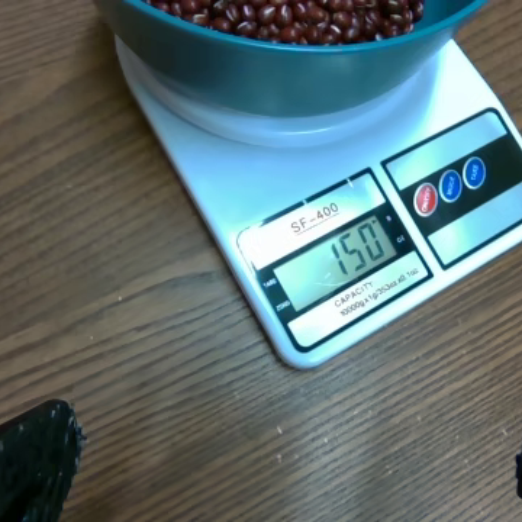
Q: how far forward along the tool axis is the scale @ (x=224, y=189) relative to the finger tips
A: 12.2 centimeters
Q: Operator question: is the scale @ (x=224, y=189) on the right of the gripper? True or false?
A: False
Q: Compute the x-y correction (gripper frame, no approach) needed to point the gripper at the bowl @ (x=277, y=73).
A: 0.9 centimeters left, then 6.1 centimeters up
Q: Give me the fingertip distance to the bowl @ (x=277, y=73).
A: 9.9 centimeters
